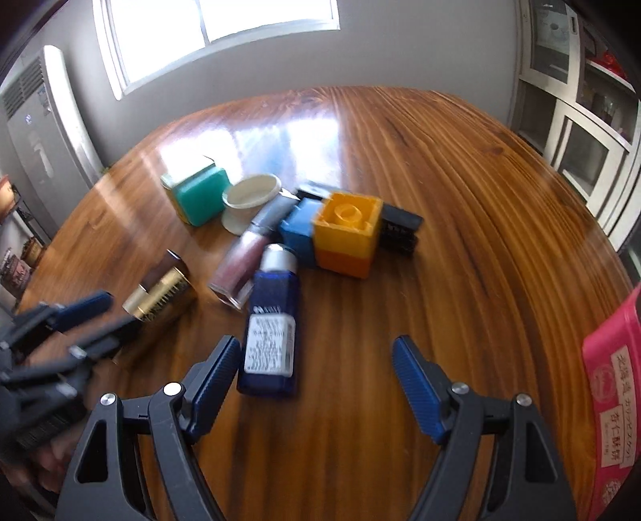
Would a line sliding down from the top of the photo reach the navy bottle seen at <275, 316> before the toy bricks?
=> no
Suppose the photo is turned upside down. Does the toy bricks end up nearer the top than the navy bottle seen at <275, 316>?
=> no
